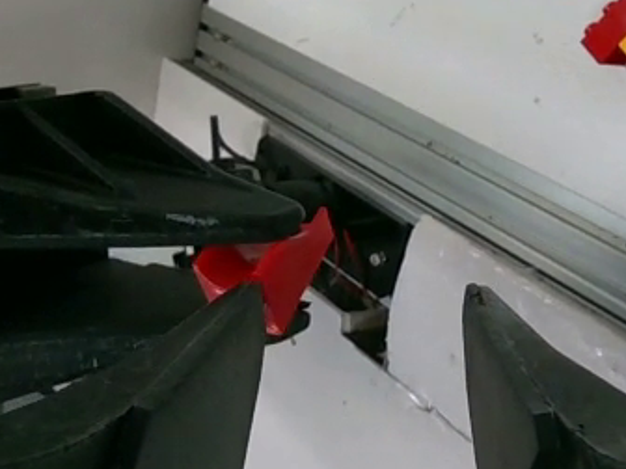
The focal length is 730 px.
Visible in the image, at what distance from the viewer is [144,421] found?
3.33 inches

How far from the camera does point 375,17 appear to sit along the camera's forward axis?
57.7 centimetres

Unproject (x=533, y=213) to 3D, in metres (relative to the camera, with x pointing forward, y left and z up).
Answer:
(0.494, -0.153, 0.015)

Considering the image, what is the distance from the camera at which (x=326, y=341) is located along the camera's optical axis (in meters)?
0.678

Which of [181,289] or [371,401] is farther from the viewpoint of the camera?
[371,401]

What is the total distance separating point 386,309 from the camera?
0.617 meters

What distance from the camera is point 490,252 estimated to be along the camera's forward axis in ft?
1.699

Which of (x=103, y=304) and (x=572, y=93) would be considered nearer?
(x=103, y=304)

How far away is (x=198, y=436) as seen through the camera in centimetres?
10.6

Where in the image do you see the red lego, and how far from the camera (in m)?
(265, 270), 0.155 m

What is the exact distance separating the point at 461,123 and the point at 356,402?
0.275 m

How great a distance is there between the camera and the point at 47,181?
0.567 feet

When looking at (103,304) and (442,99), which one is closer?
(103,304)

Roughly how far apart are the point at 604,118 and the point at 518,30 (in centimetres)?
8.7

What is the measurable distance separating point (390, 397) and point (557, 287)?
198 mm

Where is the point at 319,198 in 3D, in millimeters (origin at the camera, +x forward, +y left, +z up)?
(613, -6, 31)

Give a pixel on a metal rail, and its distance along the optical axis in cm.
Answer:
[613, 261], 45.4 cm

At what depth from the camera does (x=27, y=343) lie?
0.547 ft

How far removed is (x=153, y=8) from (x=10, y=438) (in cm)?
75.9
